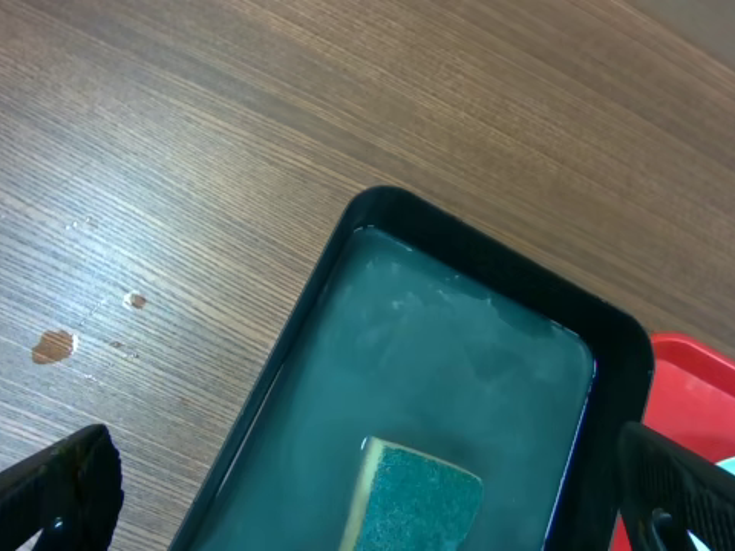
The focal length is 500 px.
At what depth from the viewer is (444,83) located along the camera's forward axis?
1.091 feet

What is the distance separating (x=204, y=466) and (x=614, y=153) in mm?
330

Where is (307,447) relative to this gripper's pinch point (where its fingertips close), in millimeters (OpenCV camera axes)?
(-29, 53, 155)

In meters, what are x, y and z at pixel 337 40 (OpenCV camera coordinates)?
(-0.019, -0.152, 0.321)

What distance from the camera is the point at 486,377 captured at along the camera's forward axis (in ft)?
0.926

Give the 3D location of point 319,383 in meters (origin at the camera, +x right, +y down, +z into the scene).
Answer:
(-0.025, 0.056, 0.259)

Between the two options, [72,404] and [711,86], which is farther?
[711,86]

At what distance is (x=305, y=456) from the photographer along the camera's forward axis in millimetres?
249

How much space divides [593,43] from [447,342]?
26.4 cm

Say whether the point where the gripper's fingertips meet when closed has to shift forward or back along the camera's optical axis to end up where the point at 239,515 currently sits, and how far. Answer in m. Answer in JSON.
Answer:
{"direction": "forward", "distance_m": 0.140}

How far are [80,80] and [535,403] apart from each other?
314mm

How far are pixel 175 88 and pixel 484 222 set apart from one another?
201 mm

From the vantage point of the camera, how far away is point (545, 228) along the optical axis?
321 millimetres

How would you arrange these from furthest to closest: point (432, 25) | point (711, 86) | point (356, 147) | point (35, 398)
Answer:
point (711, 86) → point (432, 25) → point (356, 147) → point (35, 398)

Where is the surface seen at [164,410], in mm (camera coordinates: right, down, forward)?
(-99, 66, 241)

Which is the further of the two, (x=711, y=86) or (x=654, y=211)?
(x=711, y=86)

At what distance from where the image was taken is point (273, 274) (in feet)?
0.889

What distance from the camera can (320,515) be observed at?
0.244m

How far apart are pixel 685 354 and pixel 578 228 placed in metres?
0.102

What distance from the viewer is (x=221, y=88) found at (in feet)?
0.960

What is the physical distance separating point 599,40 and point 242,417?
0.369 m

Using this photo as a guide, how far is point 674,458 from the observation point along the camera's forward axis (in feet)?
0.253

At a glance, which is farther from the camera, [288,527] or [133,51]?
[133,51]

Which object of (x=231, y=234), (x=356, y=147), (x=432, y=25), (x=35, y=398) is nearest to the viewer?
(x=35, y=398)

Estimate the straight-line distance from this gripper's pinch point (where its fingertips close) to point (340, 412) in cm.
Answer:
16.8

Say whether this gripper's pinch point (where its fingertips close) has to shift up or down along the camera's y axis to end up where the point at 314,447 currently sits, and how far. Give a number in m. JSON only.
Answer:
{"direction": "down", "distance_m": 0.053}

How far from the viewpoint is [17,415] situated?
8.88 inches
